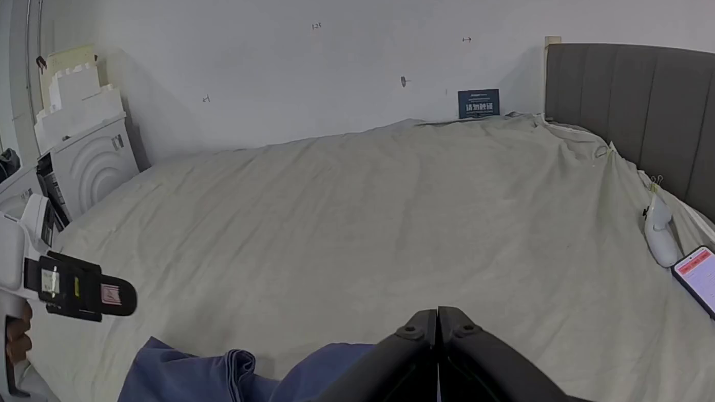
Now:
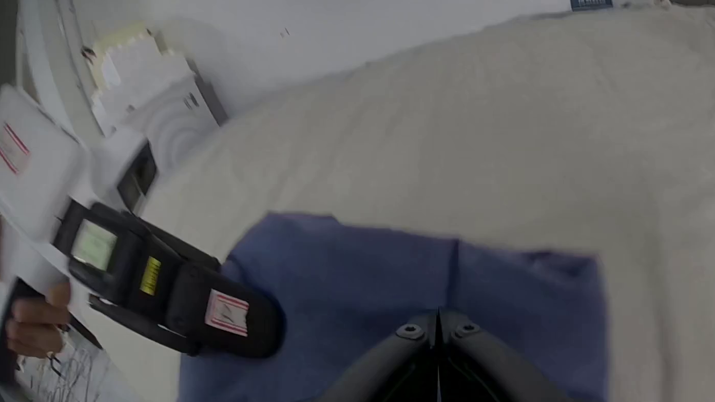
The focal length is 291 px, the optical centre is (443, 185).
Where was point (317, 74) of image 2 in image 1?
[228, 144]
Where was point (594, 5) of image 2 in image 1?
[480, 114]
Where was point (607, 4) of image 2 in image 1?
[493, 113]
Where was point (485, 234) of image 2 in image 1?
[257, 351]
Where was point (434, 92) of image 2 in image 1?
[283, 216]
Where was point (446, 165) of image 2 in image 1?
[257, 295]
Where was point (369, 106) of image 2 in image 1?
[238, 216]
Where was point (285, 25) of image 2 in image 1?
[207, 91]
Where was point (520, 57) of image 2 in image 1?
[360, 188]
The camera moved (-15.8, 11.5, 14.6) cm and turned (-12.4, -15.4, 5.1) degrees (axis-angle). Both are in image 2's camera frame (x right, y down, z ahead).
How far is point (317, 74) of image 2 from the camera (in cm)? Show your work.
In image 1: (228, 144)
Lens distortion: too large to triangulate
Estimated depth ≈ 120.1 cm
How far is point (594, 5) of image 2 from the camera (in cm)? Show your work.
In image 1: (480, 114)
Lens distortion: too large to triangulate
Estimated depth ≈ 90.2 cm
